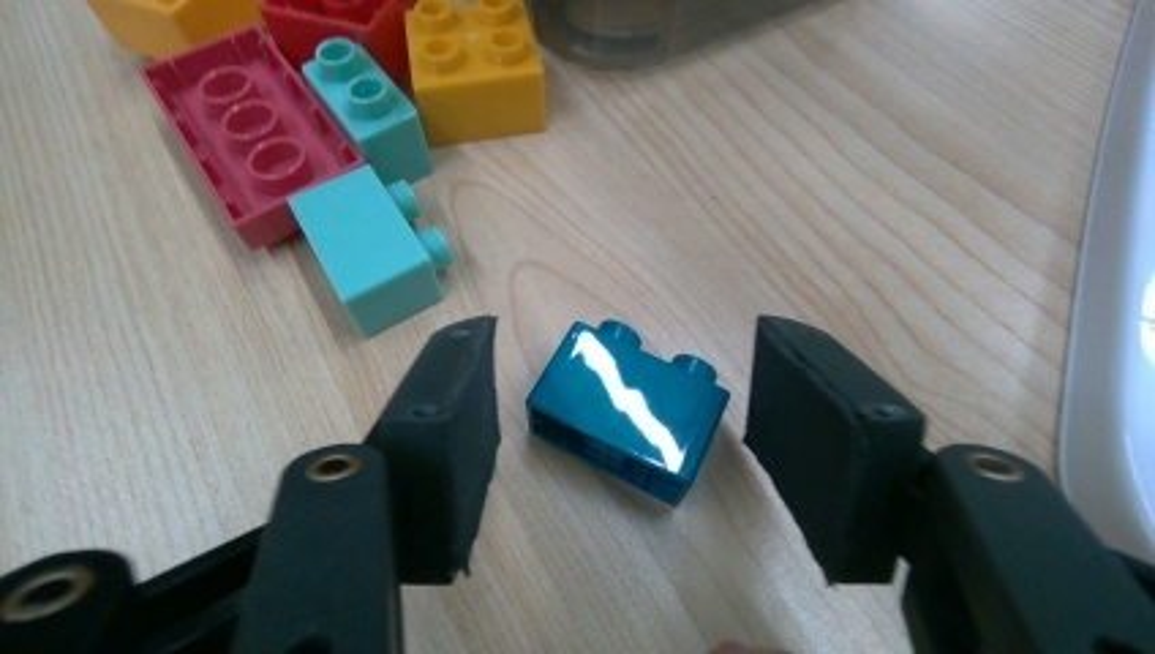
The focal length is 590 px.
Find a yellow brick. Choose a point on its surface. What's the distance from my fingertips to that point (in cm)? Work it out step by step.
Where the fingertips would meet: at (622, 361), depth ≈ 11.2 cm
Yellow brick: at (472, 69), depth ≈ 14.1 cm
Forward = object depth - fingertip depth = 14.1 - 11.2 = 2.9 cm
Right of the fingertips ≈ -3.3 cm
Down from the fingertips ≈ -6.8 cm
Distance = √(forward² + right² + down²) = √(2.9² + (-3.3)² + (-6.8)²) = 8.1 cm
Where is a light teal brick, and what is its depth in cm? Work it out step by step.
Position in the image: (371, 249)
Edges: (344, 176), (412, 313)
Apparent span = √((412 - 344)² + (313 - 176)²) = 153 px
True span ≈ 3.3 cm
Depth = focal length · true span / apparent span = 590 · 3.3 / 153 = 12.7 cm
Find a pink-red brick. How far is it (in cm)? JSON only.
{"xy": [251, 148], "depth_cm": 14.0}
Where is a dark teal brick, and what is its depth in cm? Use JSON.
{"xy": [627, 410], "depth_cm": 9.0}
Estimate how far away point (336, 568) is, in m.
0.052
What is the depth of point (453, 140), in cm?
15.3
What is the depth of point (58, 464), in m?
0.112
